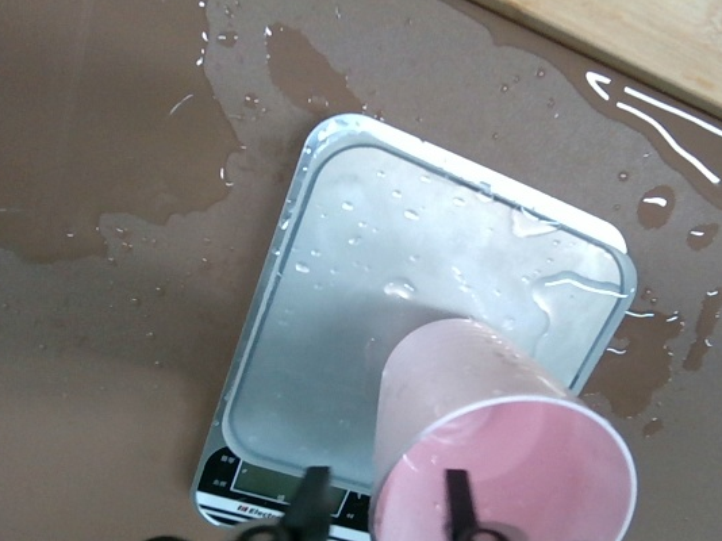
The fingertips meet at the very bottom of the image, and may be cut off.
right of the claw: the pink cup near (503, 483)? Return a boolean.
true

How far into the scene is the pink cup near (503, 483), counting from the camera? Answer in a sentence.
The pink cup near (503, 483) sits 19.8 centimeters from the camera.

